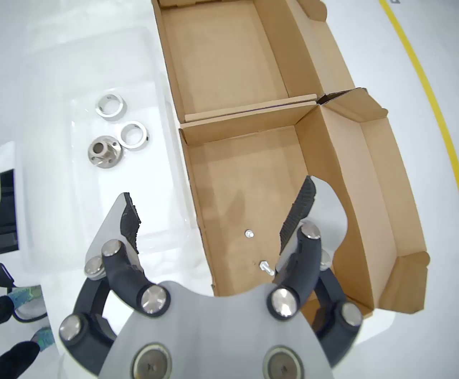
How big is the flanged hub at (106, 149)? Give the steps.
Physical size ~ 5.5 cm
Opposite edges: (98, 166), (112, 137)
Apparent size = sqrt((112 - 98)**2 + (166 - 137)**2) = 32 px
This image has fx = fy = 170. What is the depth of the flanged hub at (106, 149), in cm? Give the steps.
Depth = focal length * physical size / apparent size = 170 * 5.5 / 32 = 29.2 cm
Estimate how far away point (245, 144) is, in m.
0.31
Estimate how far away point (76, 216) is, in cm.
28.1
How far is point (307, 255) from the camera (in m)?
0.07
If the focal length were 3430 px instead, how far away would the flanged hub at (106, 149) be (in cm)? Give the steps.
Depth = focal length * physical size / apparent size = 3430 * 5.5 / 32 = 589.5 cm
